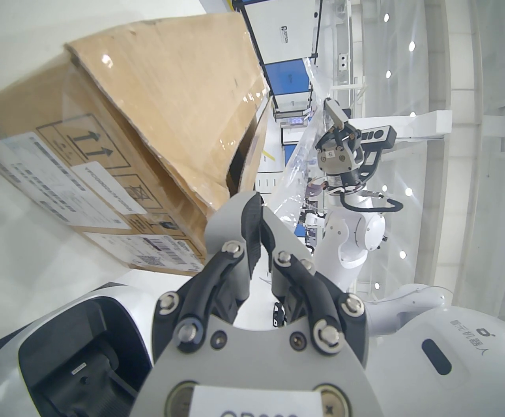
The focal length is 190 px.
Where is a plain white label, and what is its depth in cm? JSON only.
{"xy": [93, 174], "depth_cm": 12.1}
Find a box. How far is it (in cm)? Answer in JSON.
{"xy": [141, 129], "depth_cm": 9.5}
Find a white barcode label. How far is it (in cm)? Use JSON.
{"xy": [158, 251], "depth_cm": 19.8}
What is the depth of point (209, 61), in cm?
16.6
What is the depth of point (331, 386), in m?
0.047
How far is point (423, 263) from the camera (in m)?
4.896
